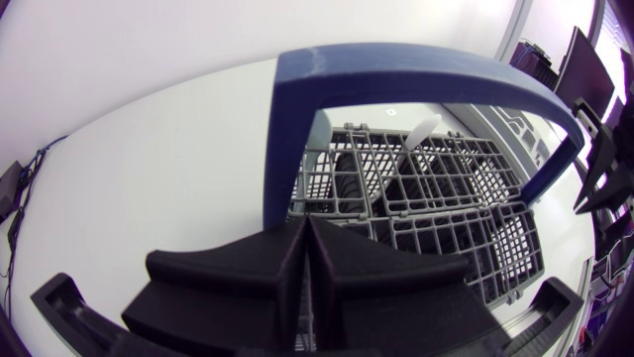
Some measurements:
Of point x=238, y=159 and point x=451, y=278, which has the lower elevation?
Point x=238, y=159
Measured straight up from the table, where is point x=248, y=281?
Approximately 0.189 metres
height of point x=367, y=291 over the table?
Approximately 0.189 metres
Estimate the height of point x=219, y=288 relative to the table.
Approximately 0.186 metres
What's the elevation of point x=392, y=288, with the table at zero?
Approximately 0.189 metres
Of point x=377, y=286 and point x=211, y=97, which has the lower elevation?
Point x=211, y=97
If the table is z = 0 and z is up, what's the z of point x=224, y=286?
Approximately 0.187 metres
